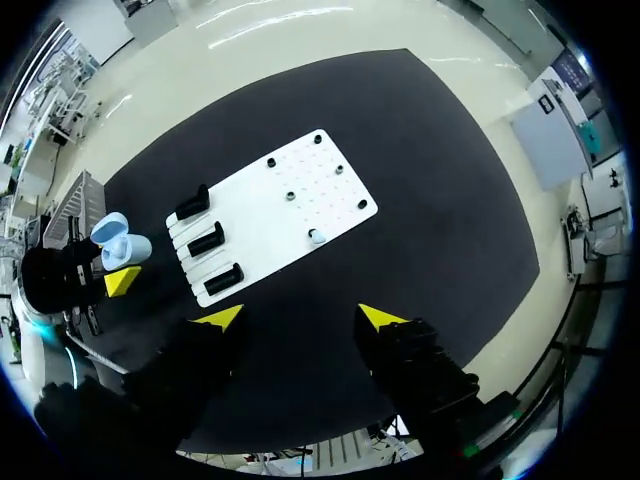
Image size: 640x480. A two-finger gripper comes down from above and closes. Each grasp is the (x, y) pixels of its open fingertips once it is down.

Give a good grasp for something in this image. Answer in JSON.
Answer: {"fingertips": [[223, 265], [237, 293]]}

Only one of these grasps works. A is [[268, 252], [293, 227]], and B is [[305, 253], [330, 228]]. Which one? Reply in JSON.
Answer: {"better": "B", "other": "misses"}

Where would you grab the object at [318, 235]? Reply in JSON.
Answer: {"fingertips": [[307, 248], [326, 230]]}

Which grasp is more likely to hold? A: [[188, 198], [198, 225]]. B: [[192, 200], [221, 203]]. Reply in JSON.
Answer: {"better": "A", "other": "slips"}

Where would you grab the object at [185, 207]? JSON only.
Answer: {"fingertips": [[180, 226], [220, 191]]}

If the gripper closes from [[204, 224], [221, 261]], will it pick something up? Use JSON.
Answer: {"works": true}

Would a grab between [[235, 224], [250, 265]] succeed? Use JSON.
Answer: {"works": false, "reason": "slips"}

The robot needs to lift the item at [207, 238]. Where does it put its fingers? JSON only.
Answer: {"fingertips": [[207, 229], [217, 255]]}

